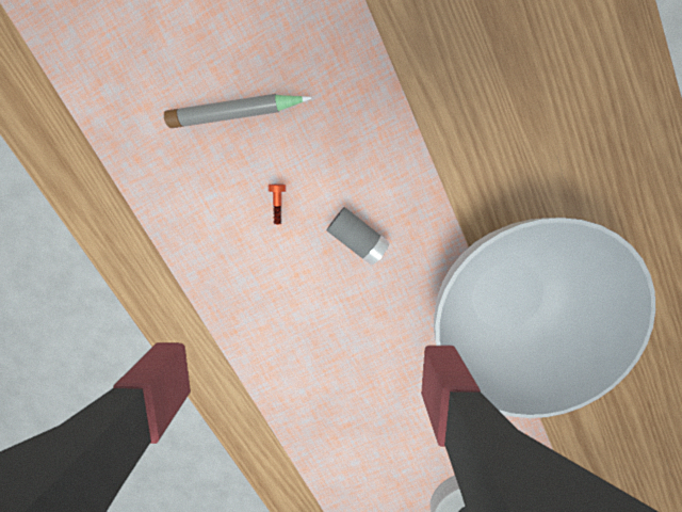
Please say distance from gripper finger tip until the marker. Round it. Spell it out.
Answer: twenty-five centimetres
How far left or right should I steer the arm to line up with the bolt? Round it. Spell it out.
Answer: five centimetres left
How far forward until the jaws are level with the bolt? Round it. Spell it out.
Answer: twenty-two centimetres
The battery on the left side of the tool? Answer yes or no.
Answer: no
Relative to the hand, does the bowl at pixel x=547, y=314 fall on the left or right?
Answer: right
For alignment with the spot at pixel x=102, y=80, would you move the gripper left or right?
Answer: left
